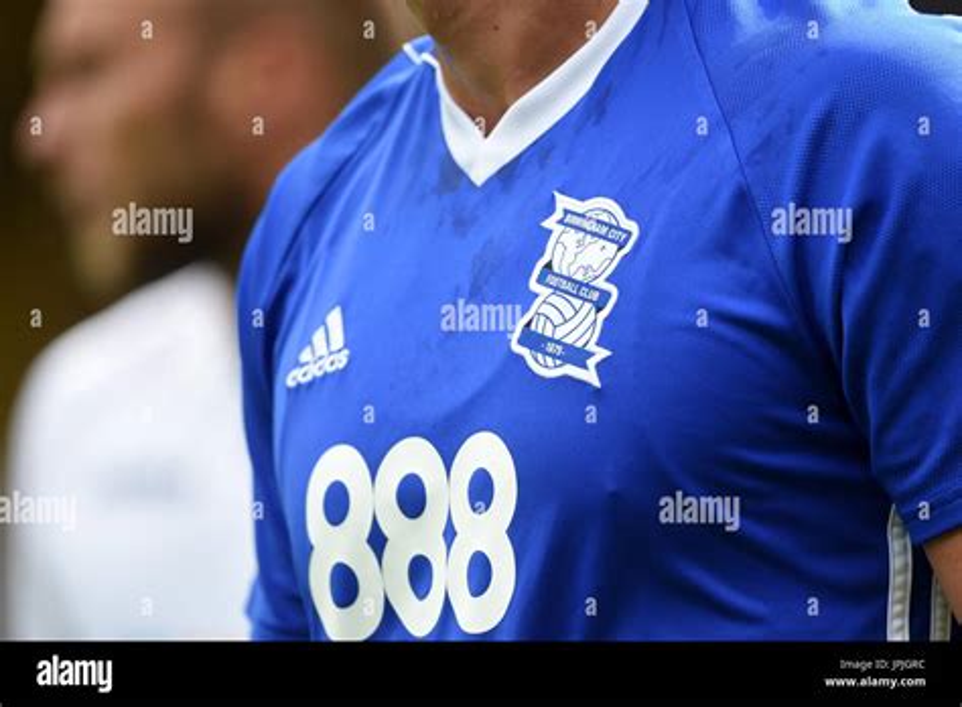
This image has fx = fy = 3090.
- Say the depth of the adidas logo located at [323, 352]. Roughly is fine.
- Roughly 1.6 meters from the viewpoint.
